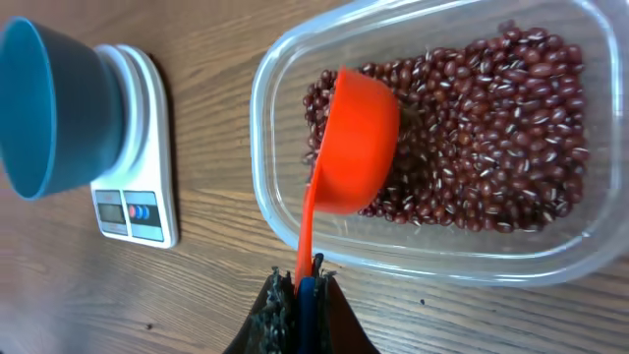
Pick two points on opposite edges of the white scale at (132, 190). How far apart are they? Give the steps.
Physical size ≈ 21.4 cm
Edge pixels: (121, 46), (136, 242)
Size in the image = sqrt((136 - 121)^2 + (242 - 46)^2) = 197 px
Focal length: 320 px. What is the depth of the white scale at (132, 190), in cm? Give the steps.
Depth = focal length * physical size / size in the image = 320 * 21.4 / 197 = 34.8 cm
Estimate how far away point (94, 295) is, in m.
0.467
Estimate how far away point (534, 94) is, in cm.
13.6
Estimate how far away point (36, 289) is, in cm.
60.3
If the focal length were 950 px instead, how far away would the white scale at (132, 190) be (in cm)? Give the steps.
Depth = focal length * physical size / size in the image = 950 * 21.4 / 197 = 103.2 cm
